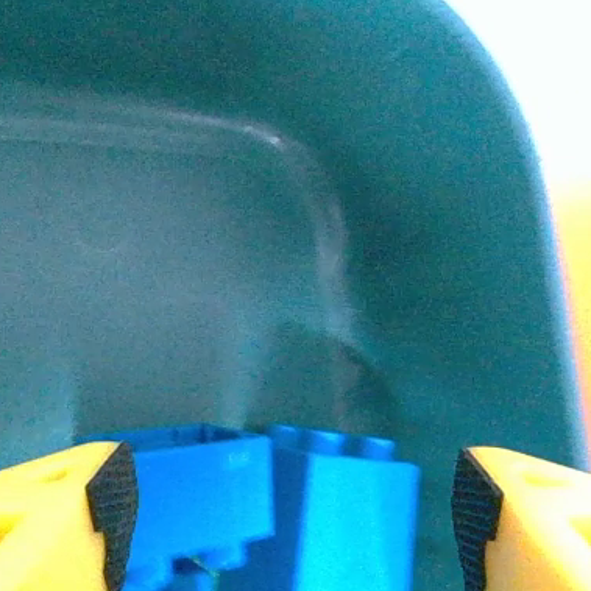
- How much farther forward along the gripper's pointing direction is the small blue plastic brick at (x=337, y=559) than the fingertips (m)? Digits only.
= 0.018
- How much farther forward along the gripper's pointing direction is the blue lego at (x=205, y=487) than the fingertips (m)? Digits only.
= 0.016
- On which side, left or right, of the fingers is the blue lego at (x=205, y=487)?
= left
- what's the side-to-side gap from the fingers to the small blue plastic brick at (x=337, y=559)
I need it in m.
= 0.009 to the right
